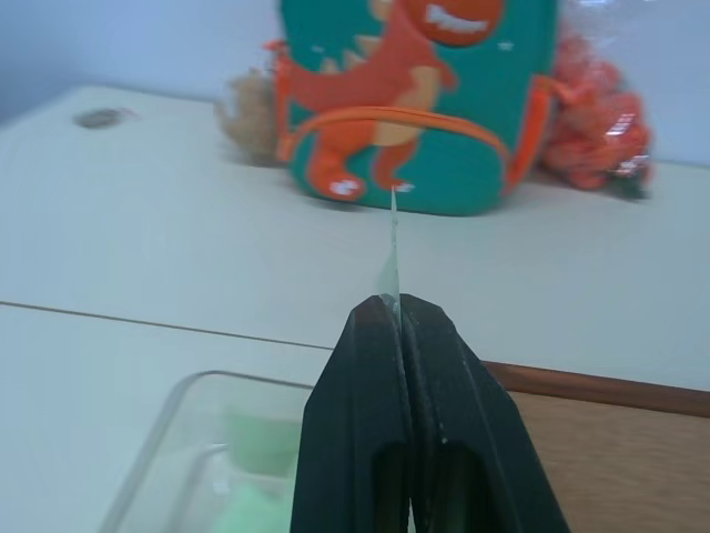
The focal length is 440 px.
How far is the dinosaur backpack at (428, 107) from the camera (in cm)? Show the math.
Real size ≈ 22.4 cm
Endpoints: (277, 107), (550, 107)
Size in pixels = 550 - 277 = 273 px
Depth = focal length × real size / size in pixels = 440 × 22.4 / 273 = 36.1 cm
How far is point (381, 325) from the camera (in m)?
0.080
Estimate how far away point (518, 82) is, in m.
0.332
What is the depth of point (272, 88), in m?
0.365
